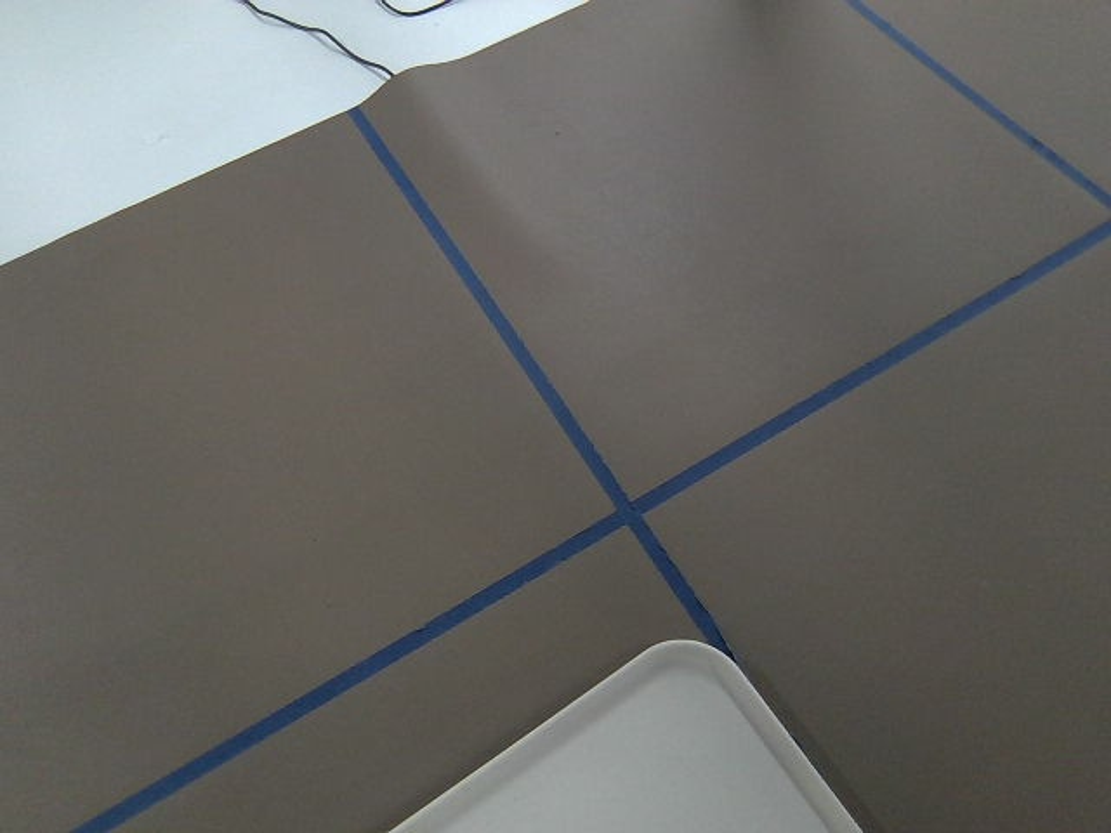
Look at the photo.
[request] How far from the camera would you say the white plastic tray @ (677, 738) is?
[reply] About 407 mm
